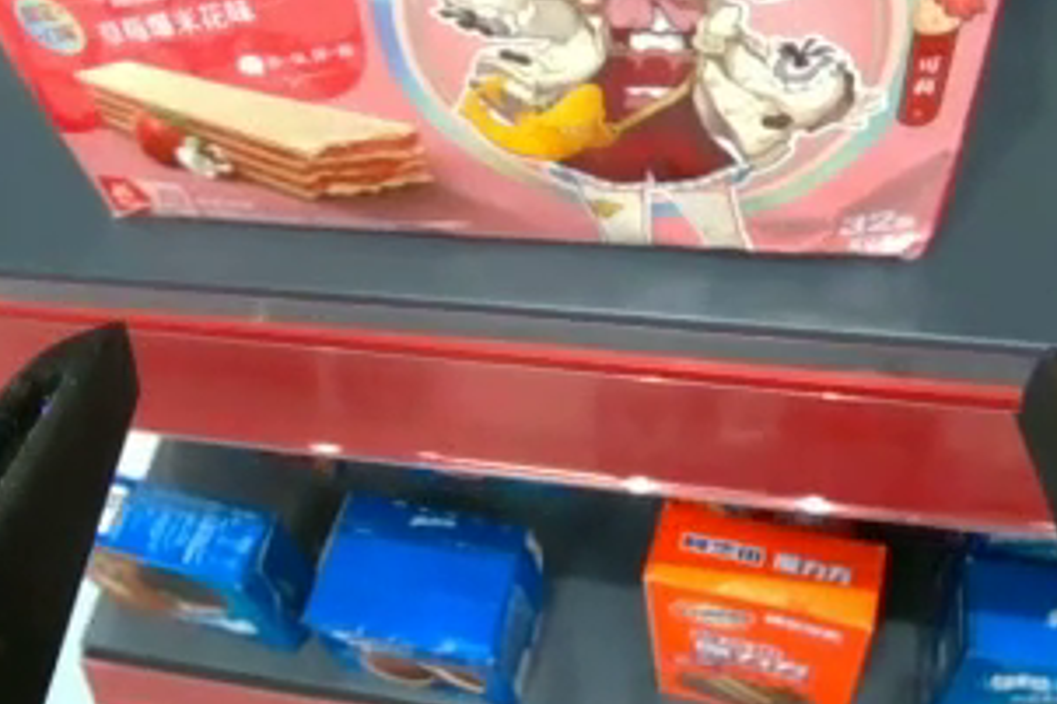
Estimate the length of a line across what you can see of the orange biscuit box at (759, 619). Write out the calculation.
Actual size ≈ 9.9 cm
Endpoints: (650, 596), (869, 643)
Size in pixels = √((869 − 650)² + (643 − 596)²) = 224 px
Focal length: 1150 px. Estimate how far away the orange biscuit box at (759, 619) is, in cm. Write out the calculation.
Depth = focal length × actual size ÷ size in pixels = 1150 × 9.9 ÷ 224 = 50.8 cm
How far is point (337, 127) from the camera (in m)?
0.274
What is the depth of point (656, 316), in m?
0.287
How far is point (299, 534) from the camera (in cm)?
67.3
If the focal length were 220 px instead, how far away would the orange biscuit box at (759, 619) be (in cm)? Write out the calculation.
Depth = focal length × actual size ÷ size in pixels = 220 × 9.9 ÷ 224 = 9.7 cm
